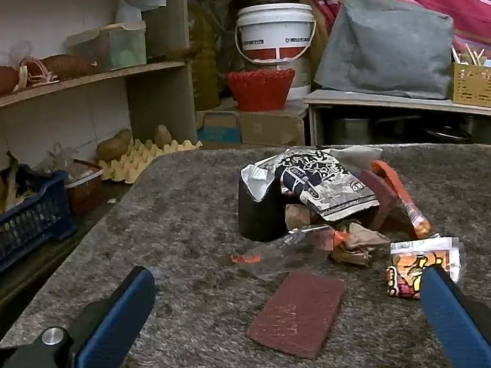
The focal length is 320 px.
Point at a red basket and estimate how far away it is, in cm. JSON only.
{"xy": [259, 90], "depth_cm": 97.6}
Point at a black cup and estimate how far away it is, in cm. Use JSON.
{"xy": [257, 212], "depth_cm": 34.2}
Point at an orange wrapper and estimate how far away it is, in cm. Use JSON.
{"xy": [405, 202], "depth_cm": 32.9}
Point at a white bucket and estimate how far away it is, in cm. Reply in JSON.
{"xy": [274, 28], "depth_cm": 108.3}
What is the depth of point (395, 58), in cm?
96.1
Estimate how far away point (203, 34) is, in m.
1.046
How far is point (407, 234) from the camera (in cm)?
35.8
